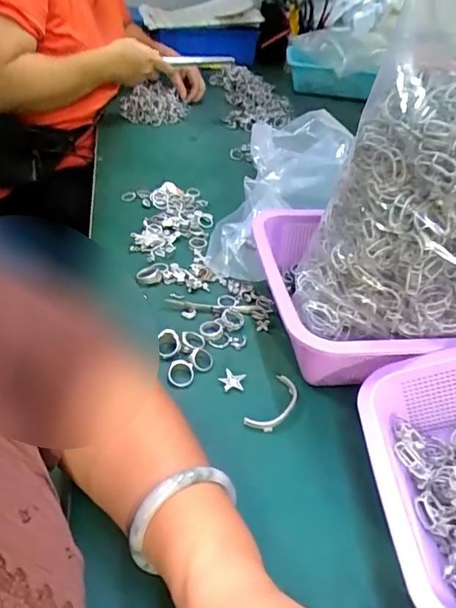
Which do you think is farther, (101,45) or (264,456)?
(101,45)

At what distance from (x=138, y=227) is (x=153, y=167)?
18.6 cm

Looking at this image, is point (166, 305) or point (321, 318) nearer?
point (321, 318)

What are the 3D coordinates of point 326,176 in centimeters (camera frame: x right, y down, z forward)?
(12.6, -16.2, 60.3)

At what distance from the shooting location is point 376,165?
34.8 cm

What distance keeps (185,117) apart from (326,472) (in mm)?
738

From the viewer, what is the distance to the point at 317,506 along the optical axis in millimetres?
356

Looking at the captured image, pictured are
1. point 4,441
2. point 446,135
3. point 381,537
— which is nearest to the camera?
point 4,441

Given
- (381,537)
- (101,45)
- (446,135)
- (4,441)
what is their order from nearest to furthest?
(4,441) → (446,135) → (381,537) → (101,45)

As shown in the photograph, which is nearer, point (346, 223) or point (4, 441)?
point (4, 441)

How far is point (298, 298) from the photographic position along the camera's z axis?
43.6 centimetres

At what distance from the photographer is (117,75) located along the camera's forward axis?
832mm

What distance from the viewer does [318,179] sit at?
60.7 centimetres

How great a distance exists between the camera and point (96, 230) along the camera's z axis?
1.958 ft

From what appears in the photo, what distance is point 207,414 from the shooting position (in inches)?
15.64

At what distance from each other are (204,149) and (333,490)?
2.067 ft

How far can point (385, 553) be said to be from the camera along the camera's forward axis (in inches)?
12.98

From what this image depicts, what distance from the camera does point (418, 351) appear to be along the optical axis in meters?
0.372

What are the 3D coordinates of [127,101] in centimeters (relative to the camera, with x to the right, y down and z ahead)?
(-19.7, -39.9, 93.2)

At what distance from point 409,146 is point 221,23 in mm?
1039

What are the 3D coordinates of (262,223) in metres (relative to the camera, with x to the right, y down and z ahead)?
(0.036, -0.085, 0.503)

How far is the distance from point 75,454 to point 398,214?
0.268 m

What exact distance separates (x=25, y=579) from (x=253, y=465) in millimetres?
206
